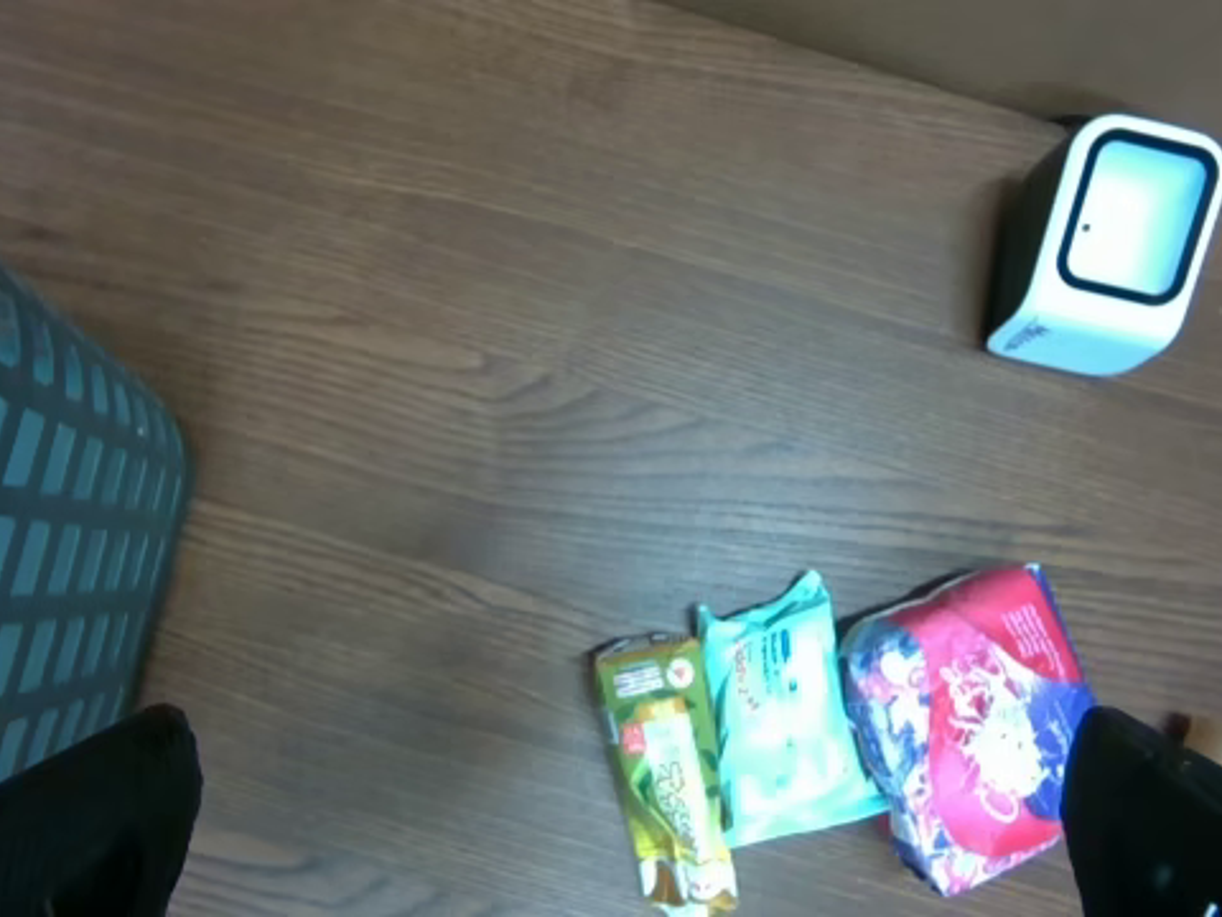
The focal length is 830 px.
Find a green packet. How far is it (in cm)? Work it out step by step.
Location: (650, 666)
Edges: (620, 786), (717, 766)
Size in pixels = √((717 − 620)² + (786 − 766)²) = 99 px
Actual size ≈ 5.0 cm
Depth = focal length × actual size ÷ size in pixels = 830 × 5.0 ÷ 99 = 41.9 cm
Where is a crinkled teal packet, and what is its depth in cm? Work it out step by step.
Location: (798, 788)
Edges: (747, 610), (808, 828)
Size in pixels = √((808 − 747)² + (828 − 610)²) = 226 px
Actual size ≈ 11.7 cm
Depth = focal length × actual size ÷ size in pixels = 830 × 11.7 ÷ 226 = 43.0 cm
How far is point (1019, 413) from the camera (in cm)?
50.1
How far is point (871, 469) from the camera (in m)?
0.488
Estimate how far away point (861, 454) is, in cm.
48.9
